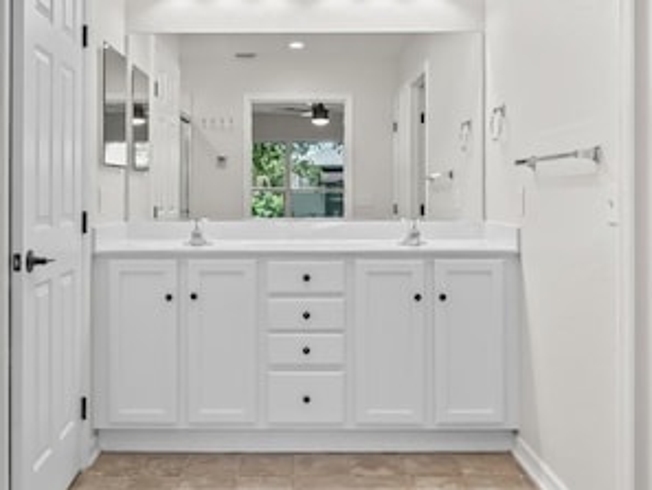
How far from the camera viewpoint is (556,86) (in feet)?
9.04

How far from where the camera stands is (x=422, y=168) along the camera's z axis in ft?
12.3

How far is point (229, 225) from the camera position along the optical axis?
377 cm

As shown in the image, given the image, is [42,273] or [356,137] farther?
[356,137]

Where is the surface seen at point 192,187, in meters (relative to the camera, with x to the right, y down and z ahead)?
(-0.64, -0.28, 3.74)

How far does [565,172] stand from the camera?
8.89 feet

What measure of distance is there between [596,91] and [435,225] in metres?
1.45

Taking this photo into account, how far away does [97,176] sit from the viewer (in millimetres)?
3256

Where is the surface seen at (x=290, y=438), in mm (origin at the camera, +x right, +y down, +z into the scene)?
(-154, 813, 3408)

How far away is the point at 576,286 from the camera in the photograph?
8.65 ft

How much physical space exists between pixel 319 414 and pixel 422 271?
74cm

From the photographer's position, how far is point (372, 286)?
3.32 m

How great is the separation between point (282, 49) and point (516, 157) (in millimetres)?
1250

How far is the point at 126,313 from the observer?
10.7 ft

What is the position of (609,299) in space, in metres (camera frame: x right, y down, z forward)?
(0.83, 0.16, 2.37)

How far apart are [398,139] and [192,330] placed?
1314mm

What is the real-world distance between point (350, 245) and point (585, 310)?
1401mm

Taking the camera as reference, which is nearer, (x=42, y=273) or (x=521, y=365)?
(x=42, y=273)

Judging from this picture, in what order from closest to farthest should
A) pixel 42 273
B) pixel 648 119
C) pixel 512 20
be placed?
pixel 648 119 → pixel 42 273 → pixel 512 20

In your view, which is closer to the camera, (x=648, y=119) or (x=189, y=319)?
(x=648, y=119)

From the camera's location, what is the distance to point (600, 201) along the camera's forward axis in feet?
7.89

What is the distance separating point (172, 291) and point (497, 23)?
6.09 ft

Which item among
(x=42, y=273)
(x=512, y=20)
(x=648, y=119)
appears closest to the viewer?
(x=648, y=119)
